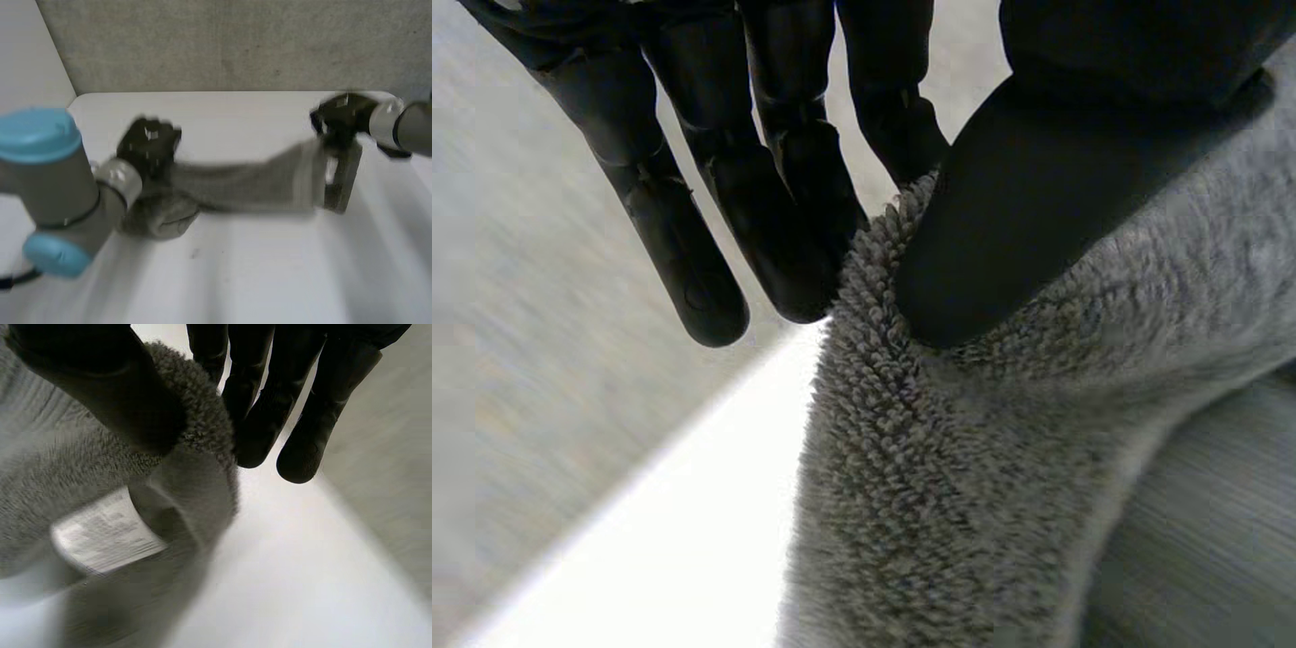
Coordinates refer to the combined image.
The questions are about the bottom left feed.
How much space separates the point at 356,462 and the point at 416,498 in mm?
122

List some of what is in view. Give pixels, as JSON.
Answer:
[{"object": "white label", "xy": [104, 530]}]

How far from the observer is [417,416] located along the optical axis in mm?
469

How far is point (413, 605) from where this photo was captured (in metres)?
0.53

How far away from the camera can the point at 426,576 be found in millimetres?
506

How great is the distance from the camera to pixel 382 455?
515 mm

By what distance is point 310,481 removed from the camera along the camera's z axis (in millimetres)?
600

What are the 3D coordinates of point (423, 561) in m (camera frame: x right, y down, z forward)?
(0.403, 0.150, 0.505)

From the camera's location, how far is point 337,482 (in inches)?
22.83

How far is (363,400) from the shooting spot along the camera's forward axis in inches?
20.39

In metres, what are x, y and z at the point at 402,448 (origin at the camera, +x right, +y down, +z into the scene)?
(0.353, -0.065, 0.492)

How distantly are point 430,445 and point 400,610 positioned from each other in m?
0.31

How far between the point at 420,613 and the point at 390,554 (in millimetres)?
124

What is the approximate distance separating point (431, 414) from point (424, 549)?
24.9 centimetres

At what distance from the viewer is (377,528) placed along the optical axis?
1.788 ft
